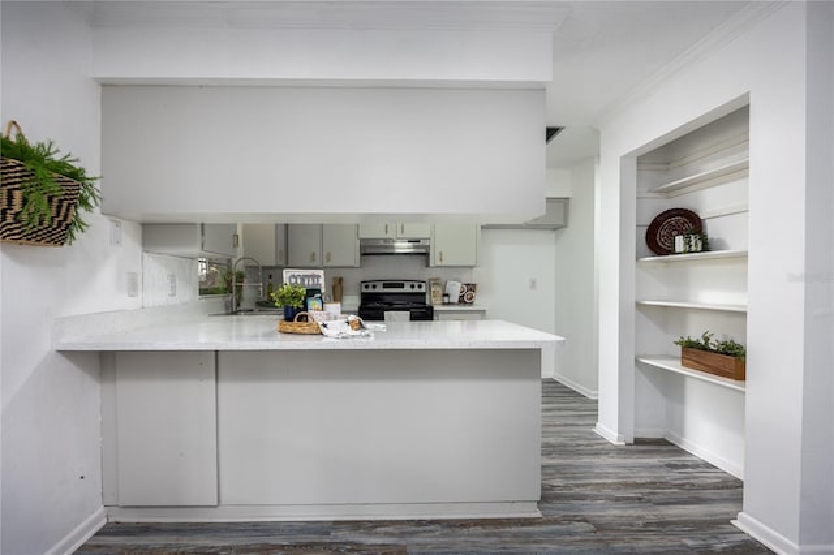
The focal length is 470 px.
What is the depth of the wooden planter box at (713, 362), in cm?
280.8
